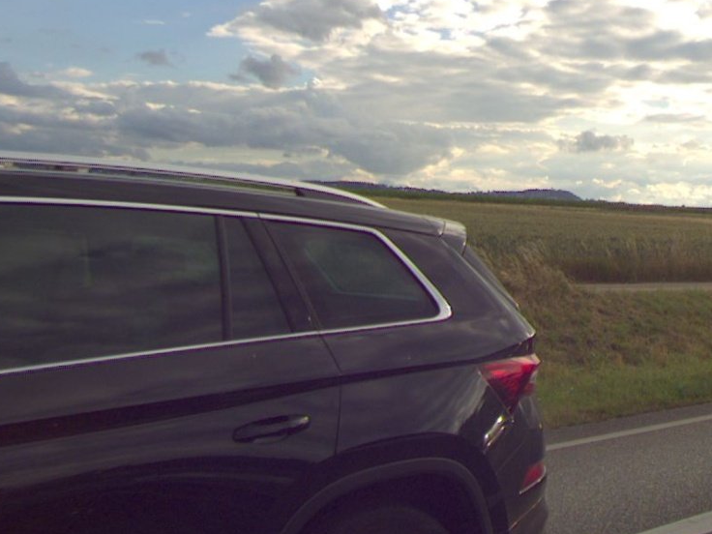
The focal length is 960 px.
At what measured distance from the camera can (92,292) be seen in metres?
2.63

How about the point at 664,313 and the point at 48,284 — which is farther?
the point at 664,313

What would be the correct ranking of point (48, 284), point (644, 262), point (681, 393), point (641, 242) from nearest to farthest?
point (48, 284) < point (681, 393) < point (644, 262) < point (641, 242)

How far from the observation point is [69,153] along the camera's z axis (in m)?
2.61

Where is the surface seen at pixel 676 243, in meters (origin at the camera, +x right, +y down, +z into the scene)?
(8.14, -0.56, 23.64)

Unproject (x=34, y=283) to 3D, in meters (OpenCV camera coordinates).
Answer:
(-0.78, 0.04, 2.48)

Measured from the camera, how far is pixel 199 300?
9.05ft

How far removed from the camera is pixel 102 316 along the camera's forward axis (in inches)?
97.2

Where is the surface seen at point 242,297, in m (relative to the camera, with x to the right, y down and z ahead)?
(-0.29, 0.08, 2.59)

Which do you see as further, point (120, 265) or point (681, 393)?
point (681, 393)

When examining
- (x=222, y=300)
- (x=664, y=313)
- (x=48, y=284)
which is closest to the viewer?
(x=48, y=284)

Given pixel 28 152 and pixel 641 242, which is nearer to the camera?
pixel 28 152

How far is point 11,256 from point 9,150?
0.89 feet

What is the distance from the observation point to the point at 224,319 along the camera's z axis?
8.80 ft

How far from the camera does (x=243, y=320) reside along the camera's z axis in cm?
274

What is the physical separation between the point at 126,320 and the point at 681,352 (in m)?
11.2

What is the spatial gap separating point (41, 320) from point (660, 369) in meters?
9.62

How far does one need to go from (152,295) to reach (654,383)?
7.63 metres

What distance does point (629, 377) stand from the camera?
31.5 feet

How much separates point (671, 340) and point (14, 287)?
1244 cm

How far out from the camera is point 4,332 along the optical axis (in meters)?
2.41

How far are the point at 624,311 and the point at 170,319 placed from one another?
1239 cm

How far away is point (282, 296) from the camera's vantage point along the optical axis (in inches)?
107
